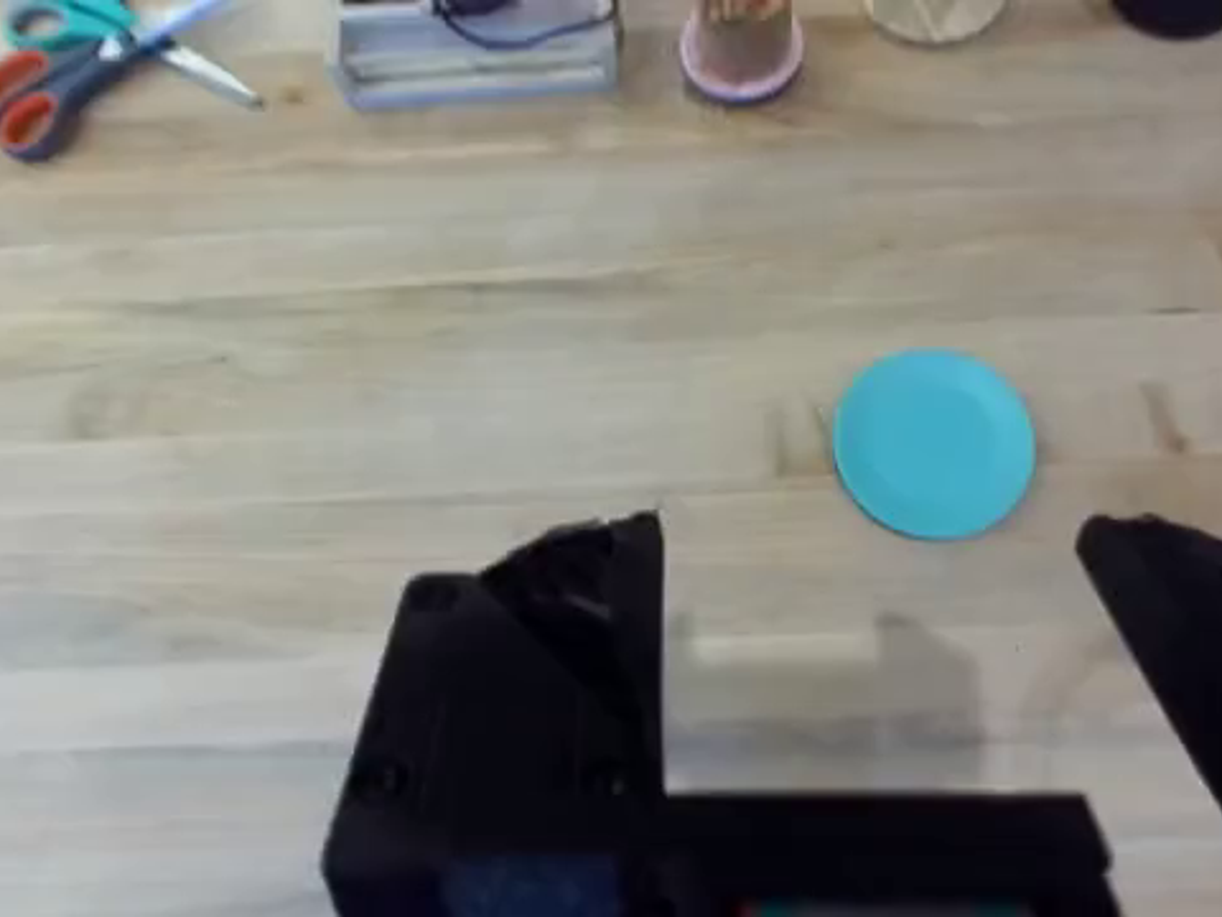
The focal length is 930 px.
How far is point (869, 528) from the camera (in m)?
0.533
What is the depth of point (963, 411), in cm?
54.3
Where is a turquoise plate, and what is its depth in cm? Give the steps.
Location: (935, 444)
Edges: (833, 444), (1034, 444)
Span in the image = 1034 - 833 = 201 px
Actual span ~ 11.4 cm
Distance from the camera = focal length * actual span / span in the image = 930 * 11.4 / 201 = 52.7 cm
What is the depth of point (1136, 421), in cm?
54.2
